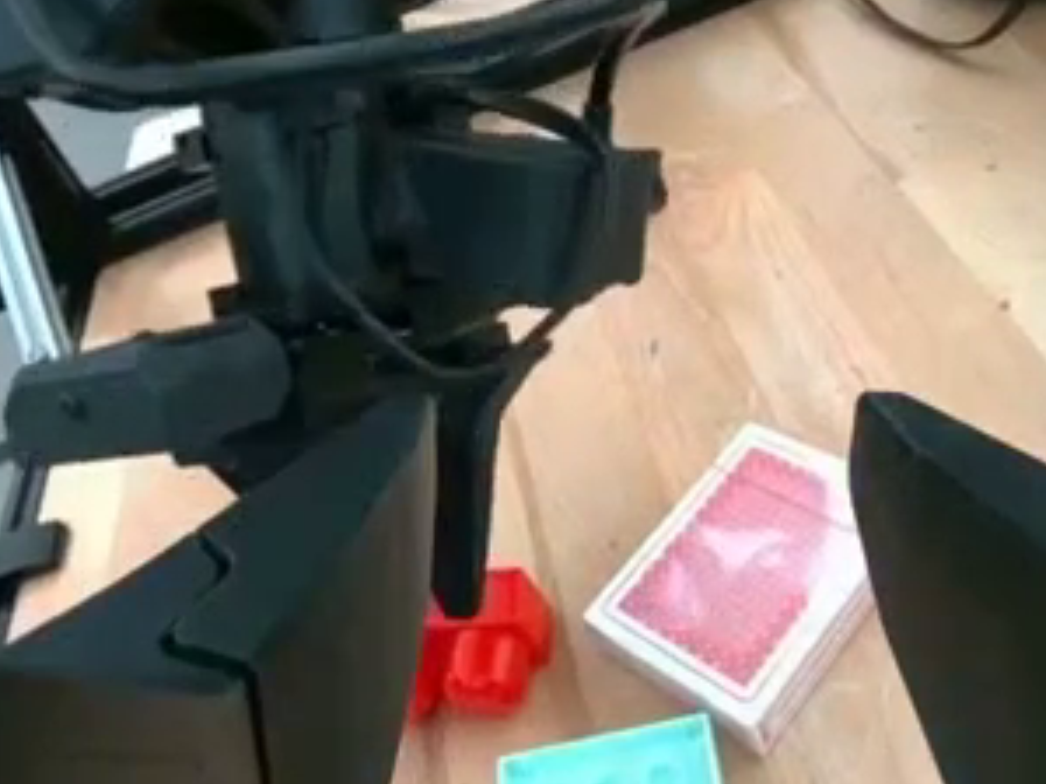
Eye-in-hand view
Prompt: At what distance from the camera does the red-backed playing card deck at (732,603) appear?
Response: 33.8 cm

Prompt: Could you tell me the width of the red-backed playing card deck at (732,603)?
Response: 6.7 cm

